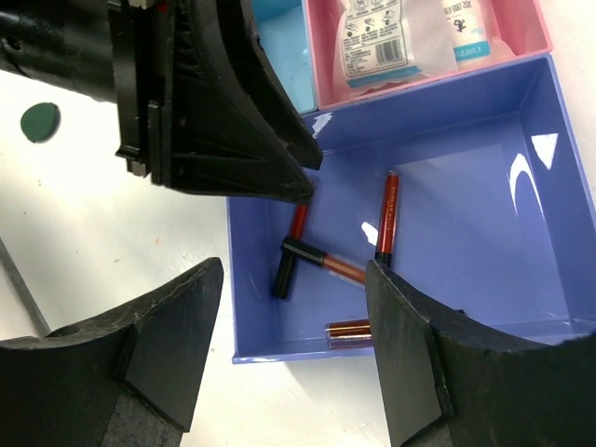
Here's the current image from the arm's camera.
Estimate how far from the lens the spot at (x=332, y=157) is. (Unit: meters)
0.320
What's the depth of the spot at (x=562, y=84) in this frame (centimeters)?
27.9
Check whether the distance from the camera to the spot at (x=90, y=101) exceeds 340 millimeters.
Yes
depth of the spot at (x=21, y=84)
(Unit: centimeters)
48.5
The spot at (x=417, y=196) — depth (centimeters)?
29.2
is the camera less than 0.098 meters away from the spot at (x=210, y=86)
No
